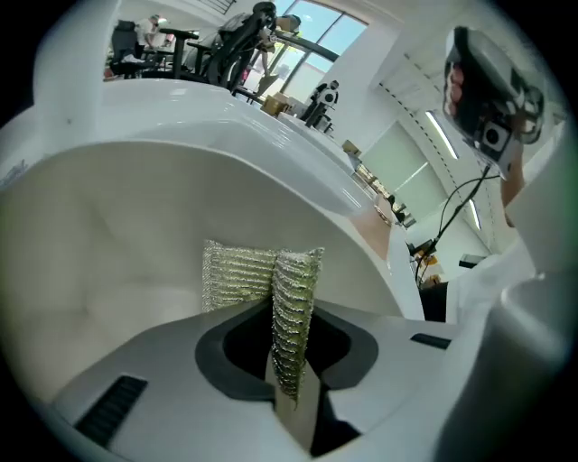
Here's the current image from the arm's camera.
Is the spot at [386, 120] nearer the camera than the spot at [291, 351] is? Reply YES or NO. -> NO.
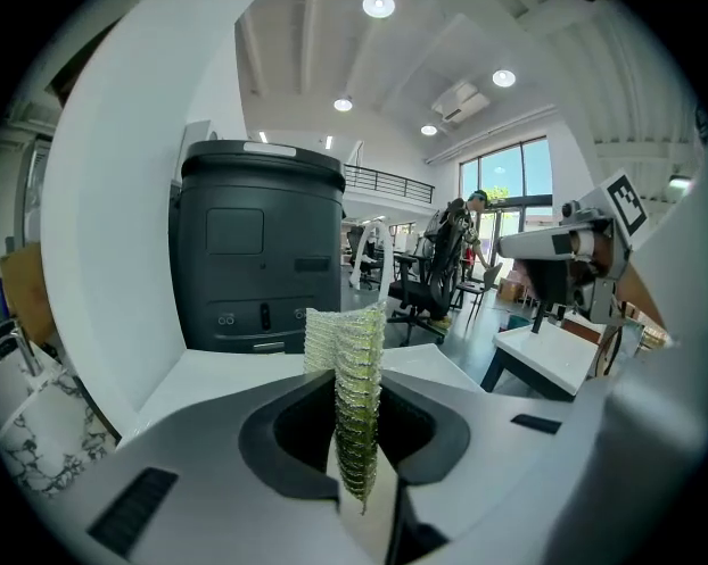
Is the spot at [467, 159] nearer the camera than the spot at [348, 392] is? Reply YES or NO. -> NO.
